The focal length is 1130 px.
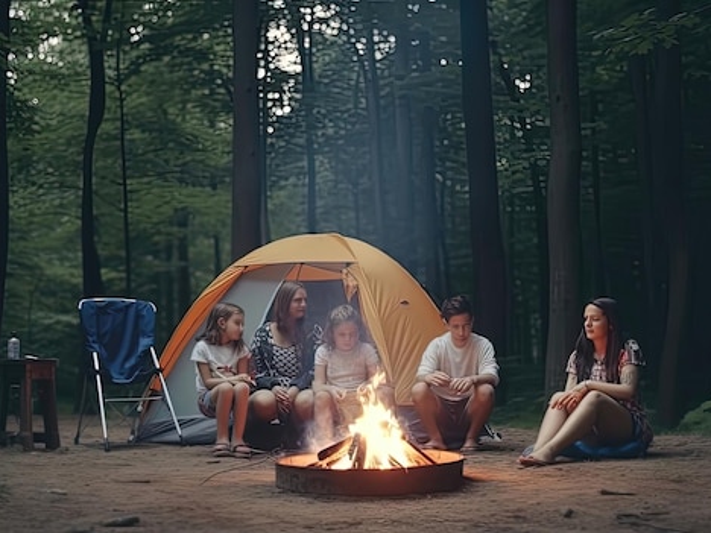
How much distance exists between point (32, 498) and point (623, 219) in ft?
41.3

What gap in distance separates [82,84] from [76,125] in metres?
0.93

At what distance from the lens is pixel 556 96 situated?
9010mm

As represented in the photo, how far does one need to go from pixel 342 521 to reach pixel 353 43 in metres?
14.3

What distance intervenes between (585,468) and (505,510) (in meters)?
1.54

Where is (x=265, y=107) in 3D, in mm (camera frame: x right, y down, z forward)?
(-1415, -2499, 17686)

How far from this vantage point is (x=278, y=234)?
24.5 m

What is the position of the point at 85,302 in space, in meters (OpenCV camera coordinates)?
(-1.99, 0.27, 8.35)

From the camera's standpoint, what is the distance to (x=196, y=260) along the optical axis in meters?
23.9

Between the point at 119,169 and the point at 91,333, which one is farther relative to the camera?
the point at 119,169

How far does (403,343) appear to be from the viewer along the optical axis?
842 cm

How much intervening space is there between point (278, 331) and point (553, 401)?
94.1 inches

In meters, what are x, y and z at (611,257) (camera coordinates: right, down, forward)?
(3.97, -0.14, 17.40)

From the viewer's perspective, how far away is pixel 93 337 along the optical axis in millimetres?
8398

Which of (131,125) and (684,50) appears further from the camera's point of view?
(131,125)

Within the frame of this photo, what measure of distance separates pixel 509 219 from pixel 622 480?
13.3 meters

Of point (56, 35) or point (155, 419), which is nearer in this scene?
point (155, 419)

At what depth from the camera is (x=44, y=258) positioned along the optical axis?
772 inches

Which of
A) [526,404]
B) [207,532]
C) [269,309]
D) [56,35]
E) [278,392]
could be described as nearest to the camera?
[207,532]

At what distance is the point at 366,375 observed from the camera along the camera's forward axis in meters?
7.63

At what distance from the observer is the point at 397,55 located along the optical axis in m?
17.6

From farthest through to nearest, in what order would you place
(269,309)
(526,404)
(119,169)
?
(119,169)
(526,404)
(269,309)

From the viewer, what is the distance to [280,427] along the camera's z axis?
7.90 metres
